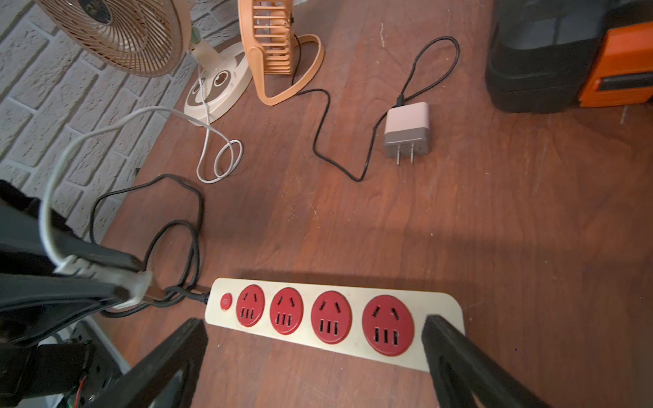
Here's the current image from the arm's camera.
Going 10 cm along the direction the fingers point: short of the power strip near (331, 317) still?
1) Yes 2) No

2

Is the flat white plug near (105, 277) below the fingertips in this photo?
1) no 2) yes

1

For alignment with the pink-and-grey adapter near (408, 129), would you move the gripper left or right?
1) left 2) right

2

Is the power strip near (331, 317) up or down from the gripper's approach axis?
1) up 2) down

2

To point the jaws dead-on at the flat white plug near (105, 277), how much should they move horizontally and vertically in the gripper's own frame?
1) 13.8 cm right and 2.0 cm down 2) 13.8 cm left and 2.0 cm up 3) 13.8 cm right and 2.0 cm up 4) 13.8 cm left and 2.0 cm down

4

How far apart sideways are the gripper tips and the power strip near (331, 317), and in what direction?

1.1 cm right

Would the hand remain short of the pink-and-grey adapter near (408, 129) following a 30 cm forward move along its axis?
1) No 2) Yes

1

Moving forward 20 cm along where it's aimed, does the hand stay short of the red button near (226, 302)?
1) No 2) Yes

1

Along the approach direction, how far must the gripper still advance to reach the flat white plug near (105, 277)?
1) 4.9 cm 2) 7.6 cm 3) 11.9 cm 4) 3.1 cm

1

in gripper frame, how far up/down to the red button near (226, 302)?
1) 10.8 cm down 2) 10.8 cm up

1

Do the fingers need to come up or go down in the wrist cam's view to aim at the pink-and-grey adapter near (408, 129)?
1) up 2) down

1

